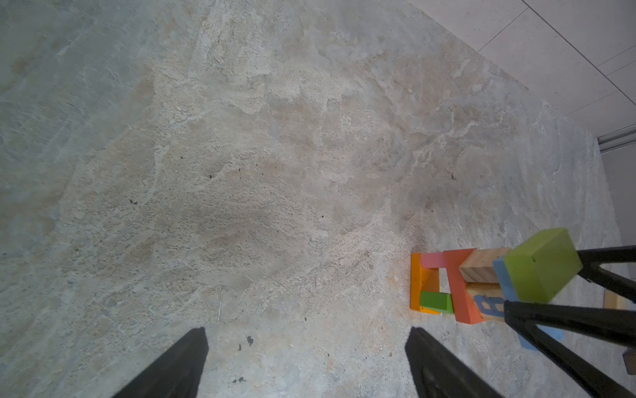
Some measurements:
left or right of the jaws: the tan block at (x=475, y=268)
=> right
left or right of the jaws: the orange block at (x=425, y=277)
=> right
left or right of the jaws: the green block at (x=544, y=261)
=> right
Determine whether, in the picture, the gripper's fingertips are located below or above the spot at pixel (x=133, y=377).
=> above
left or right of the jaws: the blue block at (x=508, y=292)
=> right
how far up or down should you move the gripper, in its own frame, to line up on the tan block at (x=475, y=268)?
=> down 3.6 cm
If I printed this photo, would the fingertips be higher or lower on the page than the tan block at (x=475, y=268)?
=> lower
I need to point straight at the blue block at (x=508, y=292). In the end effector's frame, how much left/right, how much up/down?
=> right 14.9 cm; down 3.5 cm
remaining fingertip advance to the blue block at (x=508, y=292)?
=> 5.8 cm
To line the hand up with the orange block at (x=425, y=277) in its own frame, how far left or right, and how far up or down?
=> right 13.0 cm; down 8.1 cm
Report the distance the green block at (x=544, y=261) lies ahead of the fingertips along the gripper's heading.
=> 5.2 cm
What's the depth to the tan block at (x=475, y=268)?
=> 18.6 cm
